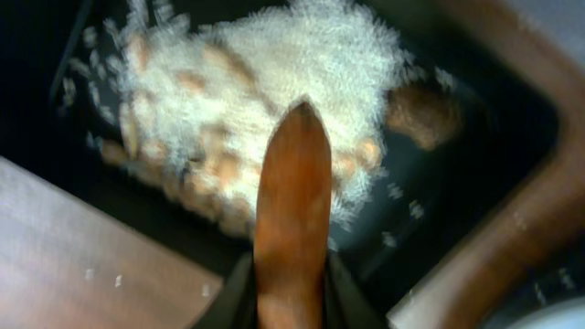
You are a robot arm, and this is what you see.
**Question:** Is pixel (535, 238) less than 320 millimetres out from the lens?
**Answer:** yes

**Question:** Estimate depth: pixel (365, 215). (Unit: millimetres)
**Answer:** Close to 221 millimetres.

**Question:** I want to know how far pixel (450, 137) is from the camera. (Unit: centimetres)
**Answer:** The camera is 20.1 centimetres from pixel (450, 137).

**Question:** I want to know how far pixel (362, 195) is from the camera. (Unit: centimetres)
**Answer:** 21.6 centimetres, roughly.

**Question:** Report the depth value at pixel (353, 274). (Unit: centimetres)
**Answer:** About 23.5 centimetres.

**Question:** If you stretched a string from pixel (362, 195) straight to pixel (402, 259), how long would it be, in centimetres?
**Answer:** 5.2 centimetres

